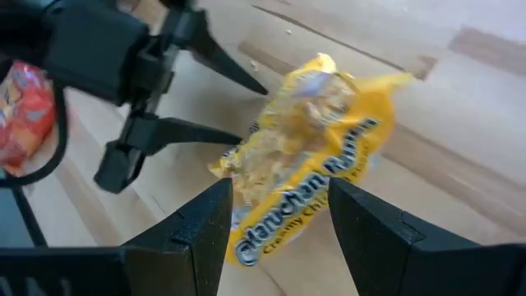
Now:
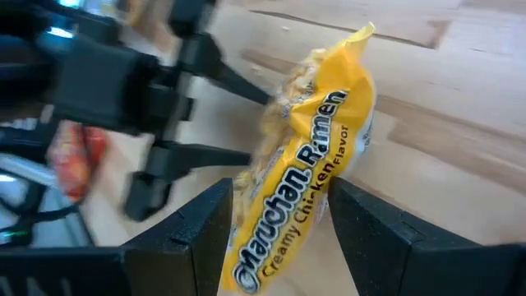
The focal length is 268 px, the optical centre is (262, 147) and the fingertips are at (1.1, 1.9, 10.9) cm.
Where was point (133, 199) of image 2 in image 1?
[108, 170]
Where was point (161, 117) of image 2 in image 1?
[147, 88]
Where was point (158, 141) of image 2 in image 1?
[138, 111]
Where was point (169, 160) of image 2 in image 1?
[153, 133]
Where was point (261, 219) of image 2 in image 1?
[275, 208]
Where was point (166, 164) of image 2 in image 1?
[150, 137]
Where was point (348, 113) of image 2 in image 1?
[371, 137]
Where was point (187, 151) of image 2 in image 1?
[169, 125]
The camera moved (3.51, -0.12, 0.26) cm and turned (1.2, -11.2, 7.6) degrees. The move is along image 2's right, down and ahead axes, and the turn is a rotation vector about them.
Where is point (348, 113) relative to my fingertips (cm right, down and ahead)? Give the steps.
Match in image 1: (371, 137)
Lens distortion: small
Without the rotation = (371, 137) rotated by (-1.2, 11.2, -7.6) degrees = (436, 122)
Shift in x = 436 - 348 = 88 px
Pixels from centre = 436 - 262 = 174 px
Depth = (focal length * move right - pixels from centre * move ahead) / shift = (268 * 3.51 - 174 * 0.26) / 88 = (940.68 - 45.24) / 88 = 895.44 / 88 = 10.2 cm
Right of the camera = (x - centre x) * depth / focal length = (348 - 262) * 10.2 / 268 = 3.3 cm
Down from the camera = (y - centre y) * depth / focal length = (113 - 147) * 10.2 / 268 = -1.3 cm
Offset = (right, down, depth) - fingertips = (3.3, -1.3, 10.2) - (1.1, 1.9, 10.9) = (2.2, -3.2, -0.7) cm
Would the fingertips close on that exact spot? no
